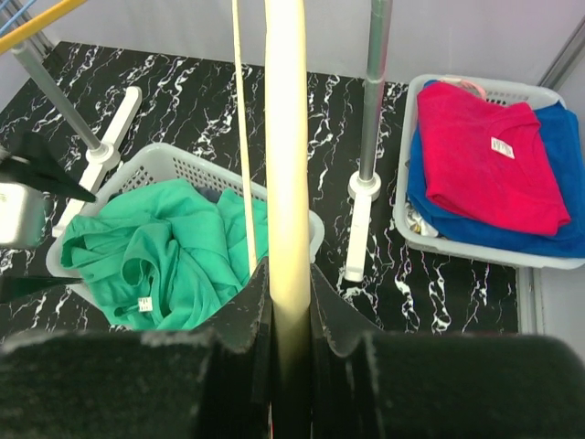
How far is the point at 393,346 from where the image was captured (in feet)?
0.109

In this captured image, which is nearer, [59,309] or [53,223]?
[59,309]

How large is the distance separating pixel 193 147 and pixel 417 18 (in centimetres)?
49.9

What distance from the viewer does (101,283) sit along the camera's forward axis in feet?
1.563

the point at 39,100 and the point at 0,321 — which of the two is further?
the point at 39,100

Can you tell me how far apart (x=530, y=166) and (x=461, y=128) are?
0.416ft

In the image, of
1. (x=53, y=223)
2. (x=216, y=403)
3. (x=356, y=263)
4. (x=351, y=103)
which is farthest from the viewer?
(x=351, y=103)

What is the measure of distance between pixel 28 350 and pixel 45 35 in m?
1.190

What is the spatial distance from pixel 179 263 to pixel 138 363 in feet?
1.393

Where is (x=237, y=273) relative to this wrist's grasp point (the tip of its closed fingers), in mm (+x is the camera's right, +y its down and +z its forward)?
(-69, 41, 281)

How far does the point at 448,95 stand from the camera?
0.578 m

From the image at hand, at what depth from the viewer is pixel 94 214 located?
0.552 meters

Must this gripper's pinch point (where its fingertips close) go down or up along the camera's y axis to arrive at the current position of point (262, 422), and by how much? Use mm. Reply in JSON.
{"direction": "down", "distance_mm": 22}

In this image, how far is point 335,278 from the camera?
593mm

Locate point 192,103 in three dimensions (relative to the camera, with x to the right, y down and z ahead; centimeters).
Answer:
(-23.1, -26.7, 79.5)

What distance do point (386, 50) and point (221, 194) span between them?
1.009ft

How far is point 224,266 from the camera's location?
1.374 feet

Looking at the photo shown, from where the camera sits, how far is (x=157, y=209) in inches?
19.42

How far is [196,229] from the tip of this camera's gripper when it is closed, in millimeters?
319

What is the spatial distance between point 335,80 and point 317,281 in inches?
30.71

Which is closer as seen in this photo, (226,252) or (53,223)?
(226,252)

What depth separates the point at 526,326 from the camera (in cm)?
54.2

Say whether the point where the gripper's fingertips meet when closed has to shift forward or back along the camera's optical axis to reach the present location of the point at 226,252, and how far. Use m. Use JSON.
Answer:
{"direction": "forward", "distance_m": 0.287}

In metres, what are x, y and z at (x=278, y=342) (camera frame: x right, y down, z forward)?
(-0.005, 0.032, 0.095)

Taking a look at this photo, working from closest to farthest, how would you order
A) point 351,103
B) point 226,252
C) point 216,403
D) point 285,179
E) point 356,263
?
point 216,403
point 285,179
point 226,252
point 356,263
point 351,103

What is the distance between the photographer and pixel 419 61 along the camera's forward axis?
74.1 cm

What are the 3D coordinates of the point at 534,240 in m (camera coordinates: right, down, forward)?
(0.338, 0.024, 0.503)
